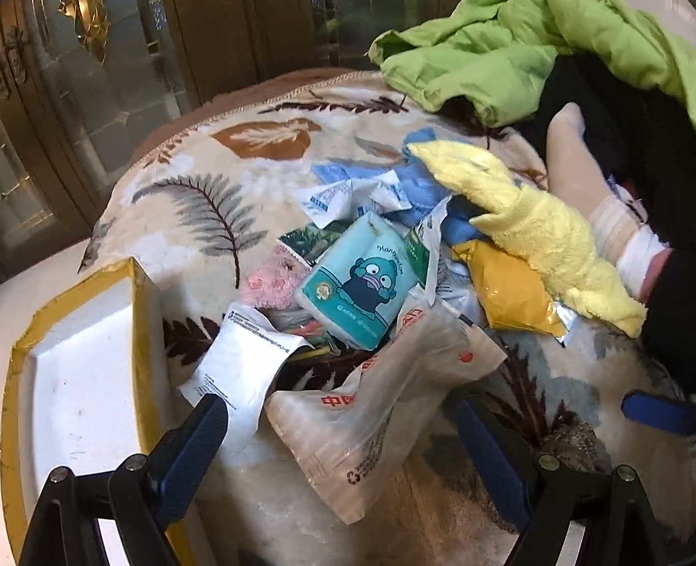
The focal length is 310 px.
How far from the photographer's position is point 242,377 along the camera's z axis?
15.4 cm

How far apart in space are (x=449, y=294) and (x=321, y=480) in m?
0.127

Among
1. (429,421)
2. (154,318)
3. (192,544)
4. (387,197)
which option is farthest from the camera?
(387,197)

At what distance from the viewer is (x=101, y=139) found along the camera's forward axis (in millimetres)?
746

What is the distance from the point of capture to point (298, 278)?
19.0 cm

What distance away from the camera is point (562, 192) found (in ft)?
0.843

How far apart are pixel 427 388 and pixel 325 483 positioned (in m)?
0.075

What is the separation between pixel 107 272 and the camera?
0.168 metres

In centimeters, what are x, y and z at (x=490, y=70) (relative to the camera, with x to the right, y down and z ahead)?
(17.4, -26.6, 28.8)

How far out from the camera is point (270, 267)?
19.4 centimetres

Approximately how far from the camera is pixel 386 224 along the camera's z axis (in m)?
0.198

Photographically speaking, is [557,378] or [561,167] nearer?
[557,378]

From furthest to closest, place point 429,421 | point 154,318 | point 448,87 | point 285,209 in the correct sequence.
point 448,87 → point 285,209 → point 154,318 → point 429,421

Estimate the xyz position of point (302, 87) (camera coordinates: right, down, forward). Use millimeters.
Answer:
(-74, -333, 449)

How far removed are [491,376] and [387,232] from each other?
4.45 inches

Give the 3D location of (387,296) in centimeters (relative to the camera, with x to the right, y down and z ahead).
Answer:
(2.3, 0.7, 17.9)

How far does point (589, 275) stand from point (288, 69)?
945 mm

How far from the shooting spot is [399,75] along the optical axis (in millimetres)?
393

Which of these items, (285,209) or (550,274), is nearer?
(550,274)

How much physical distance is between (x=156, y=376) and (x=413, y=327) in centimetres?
14.9

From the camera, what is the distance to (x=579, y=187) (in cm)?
24.2

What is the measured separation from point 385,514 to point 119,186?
0.503m
